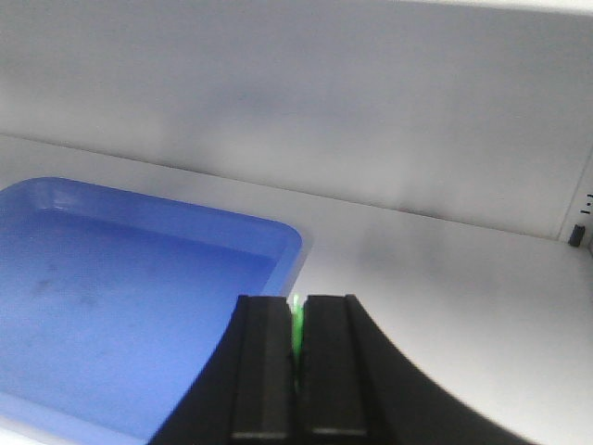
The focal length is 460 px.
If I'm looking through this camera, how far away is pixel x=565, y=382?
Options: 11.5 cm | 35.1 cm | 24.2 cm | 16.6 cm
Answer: 35.1 cm
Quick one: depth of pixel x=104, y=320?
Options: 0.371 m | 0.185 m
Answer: 0.371 m
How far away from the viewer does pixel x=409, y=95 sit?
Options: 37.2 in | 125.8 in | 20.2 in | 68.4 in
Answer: 20.2 in
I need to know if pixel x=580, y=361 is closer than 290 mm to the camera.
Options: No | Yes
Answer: No
